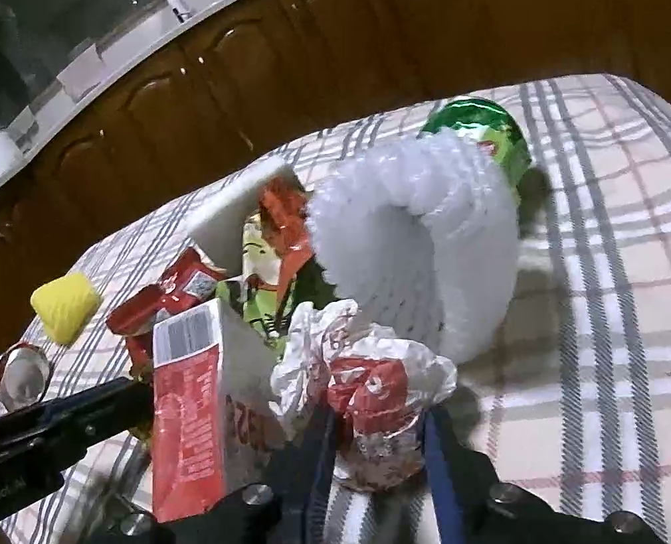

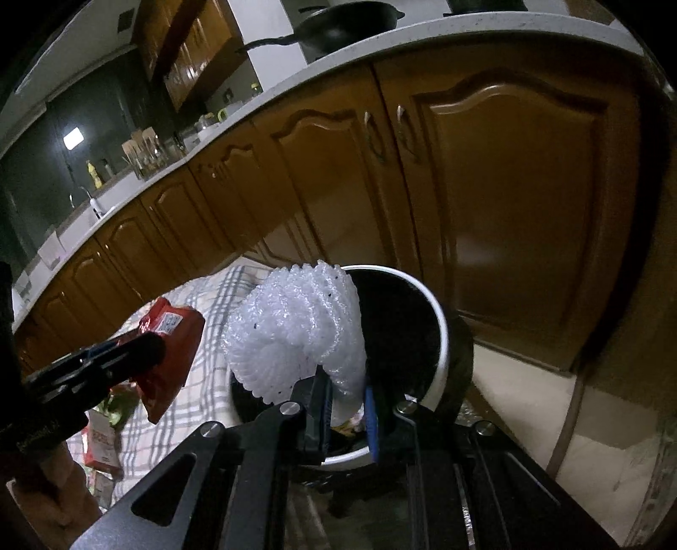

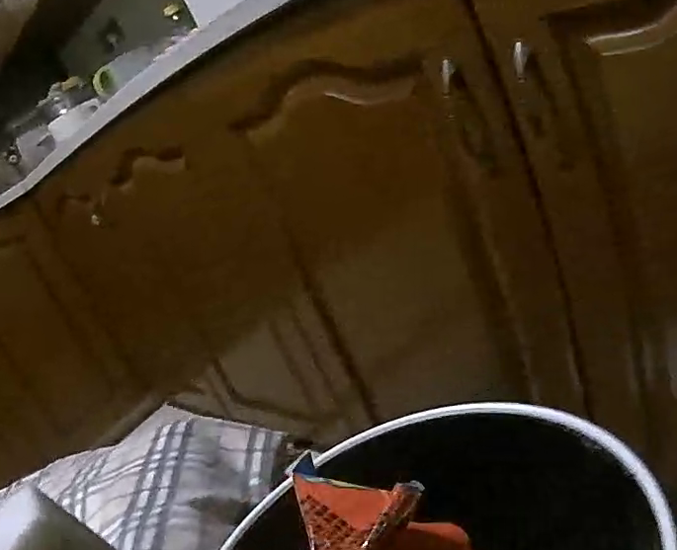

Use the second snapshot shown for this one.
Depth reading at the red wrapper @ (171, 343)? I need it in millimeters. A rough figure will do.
~129 millimetres

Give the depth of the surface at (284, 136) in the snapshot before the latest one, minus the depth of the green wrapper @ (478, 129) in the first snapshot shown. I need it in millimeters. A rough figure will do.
407 millimetres

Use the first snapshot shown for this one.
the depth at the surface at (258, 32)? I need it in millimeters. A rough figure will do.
~1199 millimetres

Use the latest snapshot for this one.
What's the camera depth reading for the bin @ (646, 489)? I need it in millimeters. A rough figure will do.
~188 millimetres

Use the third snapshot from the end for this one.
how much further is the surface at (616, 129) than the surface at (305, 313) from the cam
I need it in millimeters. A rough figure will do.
~64 millimetres

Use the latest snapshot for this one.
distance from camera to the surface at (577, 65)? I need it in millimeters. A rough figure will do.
~437 millimetres

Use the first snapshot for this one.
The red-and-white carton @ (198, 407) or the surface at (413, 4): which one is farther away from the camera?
the surface at (413, 4)

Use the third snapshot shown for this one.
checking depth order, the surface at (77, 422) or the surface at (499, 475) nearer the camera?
the surface at (499, 475)

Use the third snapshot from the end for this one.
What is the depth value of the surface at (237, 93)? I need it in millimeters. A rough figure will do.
~1290 millimetres

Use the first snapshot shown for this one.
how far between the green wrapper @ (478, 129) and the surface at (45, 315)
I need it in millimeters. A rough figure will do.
~431 millimetres

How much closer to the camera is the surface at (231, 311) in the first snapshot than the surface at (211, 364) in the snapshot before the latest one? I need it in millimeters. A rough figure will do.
117 millimetres

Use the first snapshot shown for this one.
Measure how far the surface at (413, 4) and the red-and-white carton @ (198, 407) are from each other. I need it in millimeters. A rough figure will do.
~1377 millimetres

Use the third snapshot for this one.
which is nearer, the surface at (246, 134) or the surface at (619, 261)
the surface at (619, 261)

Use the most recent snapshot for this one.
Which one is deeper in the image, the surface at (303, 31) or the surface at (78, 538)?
the surface at (303, 31)

